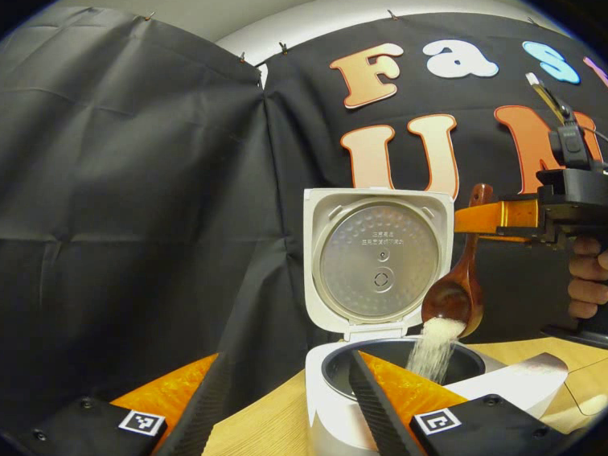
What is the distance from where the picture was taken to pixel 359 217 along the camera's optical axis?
384 millimetres

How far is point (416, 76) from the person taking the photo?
24.97 inches

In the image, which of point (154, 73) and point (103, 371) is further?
point (154, 73)

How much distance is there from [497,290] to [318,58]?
1175mm

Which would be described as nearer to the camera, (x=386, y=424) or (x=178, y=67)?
(x=386, y=424)

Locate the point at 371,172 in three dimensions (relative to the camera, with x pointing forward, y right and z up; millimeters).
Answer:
(730, 200, 188)

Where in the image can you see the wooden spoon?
[457,293]

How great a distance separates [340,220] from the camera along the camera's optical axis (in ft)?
1.26

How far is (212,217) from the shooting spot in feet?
2.35

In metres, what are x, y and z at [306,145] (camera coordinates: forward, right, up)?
(0.930, 0.014, 0.353)

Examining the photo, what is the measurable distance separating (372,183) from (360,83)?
0.43 m

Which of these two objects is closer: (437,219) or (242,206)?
(437,219)

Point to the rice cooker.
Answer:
(352, 433)

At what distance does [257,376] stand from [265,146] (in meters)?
0.94

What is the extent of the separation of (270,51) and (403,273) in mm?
1400

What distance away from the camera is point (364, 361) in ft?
0.41

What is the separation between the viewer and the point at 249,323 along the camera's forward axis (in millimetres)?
702

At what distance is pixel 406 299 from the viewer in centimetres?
40.1

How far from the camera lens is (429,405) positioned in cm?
7.2
